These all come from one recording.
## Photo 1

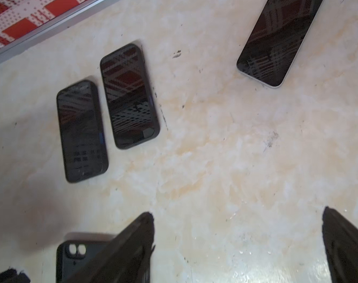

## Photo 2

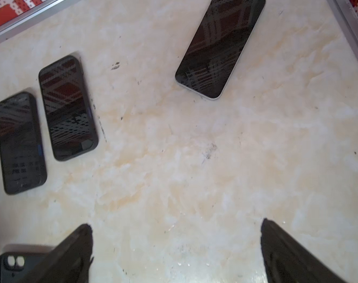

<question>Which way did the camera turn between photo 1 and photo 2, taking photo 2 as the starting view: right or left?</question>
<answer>left</answer>
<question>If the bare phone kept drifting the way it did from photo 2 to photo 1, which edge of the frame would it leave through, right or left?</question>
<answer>right</answer>
